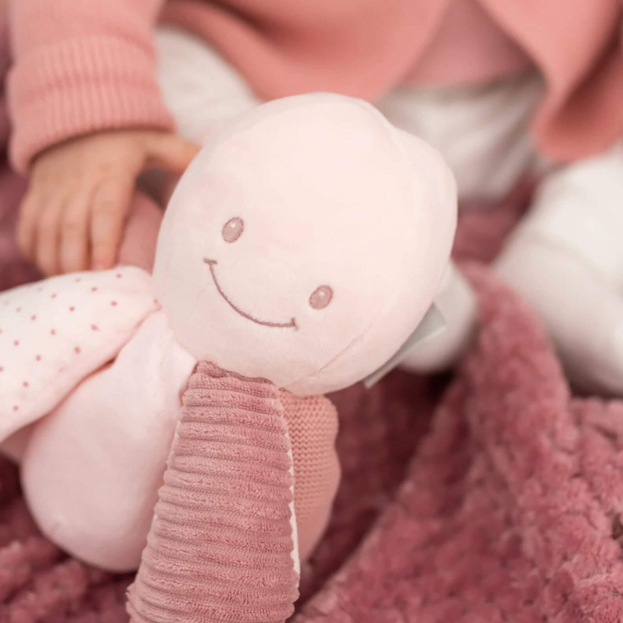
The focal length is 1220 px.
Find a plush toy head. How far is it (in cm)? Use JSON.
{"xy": [305, 242], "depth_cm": 42.5}
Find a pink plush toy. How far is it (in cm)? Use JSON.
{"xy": [208, 373], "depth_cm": 45.0}
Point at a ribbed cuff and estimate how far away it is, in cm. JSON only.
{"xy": [82, 94], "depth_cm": 53.6}
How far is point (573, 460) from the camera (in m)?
0.510
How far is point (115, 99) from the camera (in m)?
0.536
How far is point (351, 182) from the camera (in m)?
0.426
